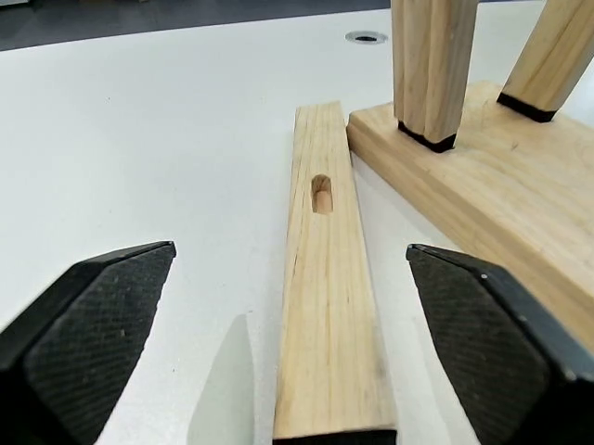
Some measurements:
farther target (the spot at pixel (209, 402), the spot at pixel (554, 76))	spot at pixel (554, 76)
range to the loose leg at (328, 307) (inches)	4.2
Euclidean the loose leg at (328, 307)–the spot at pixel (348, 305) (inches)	0.3
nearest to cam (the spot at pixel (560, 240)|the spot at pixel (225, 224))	spot at pixel (560, 240)
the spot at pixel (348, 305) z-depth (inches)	4.2
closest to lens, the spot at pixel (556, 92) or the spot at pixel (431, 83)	spot at pixel (431, 83)
